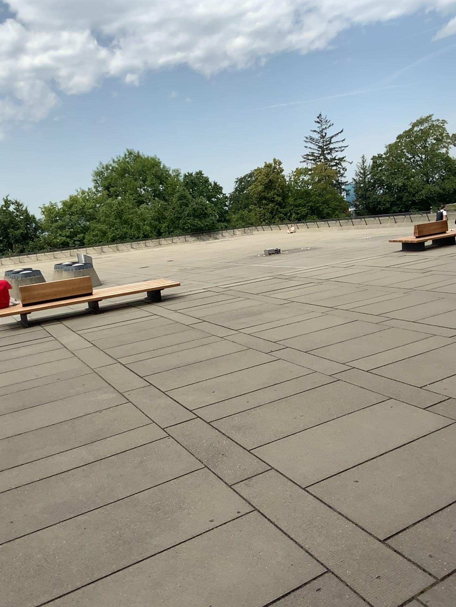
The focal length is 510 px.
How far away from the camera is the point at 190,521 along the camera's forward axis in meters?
3.37

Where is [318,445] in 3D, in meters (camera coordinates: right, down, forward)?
(0.75, 1.21, 4.23)

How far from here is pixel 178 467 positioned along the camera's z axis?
4.13 meters

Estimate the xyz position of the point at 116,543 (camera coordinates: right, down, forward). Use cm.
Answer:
(-72, 154, 323)

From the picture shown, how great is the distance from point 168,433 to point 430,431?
2330 millimetres

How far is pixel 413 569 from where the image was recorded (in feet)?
8.97

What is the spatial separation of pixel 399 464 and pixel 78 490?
2439 millimetres

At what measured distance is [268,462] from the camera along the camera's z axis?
159 inches

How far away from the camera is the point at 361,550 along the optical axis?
291 cm

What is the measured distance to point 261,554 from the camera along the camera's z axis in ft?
9.73

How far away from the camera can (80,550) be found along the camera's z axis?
320 centimetres

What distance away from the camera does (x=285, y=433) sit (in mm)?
4547

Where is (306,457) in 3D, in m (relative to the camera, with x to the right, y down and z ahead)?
(0.62, 1.25, 4.04)

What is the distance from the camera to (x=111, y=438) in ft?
15.7
